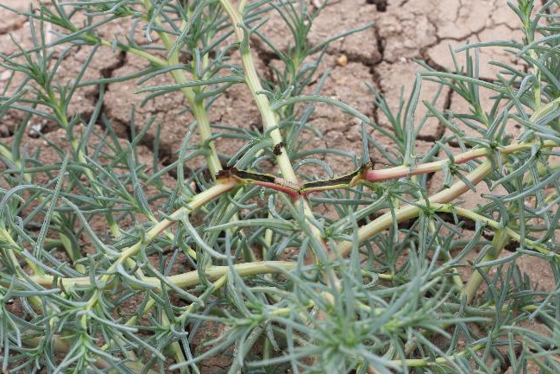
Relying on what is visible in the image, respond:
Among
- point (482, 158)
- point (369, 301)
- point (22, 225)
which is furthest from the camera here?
point (482, 158)

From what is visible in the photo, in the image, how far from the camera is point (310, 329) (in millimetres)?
1550

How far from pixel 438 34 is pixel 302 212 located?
183cm

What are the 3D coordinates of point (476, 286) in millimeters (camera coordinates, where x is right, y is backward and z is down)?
(595, -2521, 300)

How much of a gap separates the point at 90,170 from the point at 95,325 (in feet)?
2.04

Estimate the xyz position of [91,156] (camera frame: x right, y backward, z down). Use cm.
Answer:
(-60, -269, -10)

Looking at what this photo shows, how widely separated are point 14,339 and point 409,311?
3.83ft

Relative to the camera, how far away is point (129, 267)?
2.18 m

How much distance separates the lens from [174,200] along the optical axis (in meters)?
2.39

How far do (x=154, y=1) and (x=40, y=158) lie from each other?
0.89m

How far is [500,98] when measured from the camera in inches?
89.4

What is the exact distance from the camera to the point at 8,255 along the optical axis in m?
2.16

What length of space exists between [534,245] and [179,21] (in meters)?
1.42

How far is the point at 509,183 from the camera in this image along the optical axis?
2265mm

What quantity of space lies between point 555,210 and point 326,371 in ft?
5.16

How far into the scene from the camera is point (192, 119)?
3360 mm

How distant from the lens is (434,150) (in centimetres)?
216

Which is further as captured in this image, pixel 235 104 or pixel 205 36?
pixel 235 104

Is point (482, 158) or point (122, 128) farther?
point (122, 128)

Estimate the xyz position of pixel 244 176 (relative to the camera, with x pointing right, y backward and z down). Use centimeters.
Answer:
(-9, -208, -3)

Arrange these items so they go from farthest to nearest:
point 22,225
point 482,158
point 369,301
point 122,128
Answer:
point 122,128
point 482,158
point 22,225
point 369,301

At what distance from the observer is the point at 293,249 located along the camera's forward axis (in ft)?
9.60
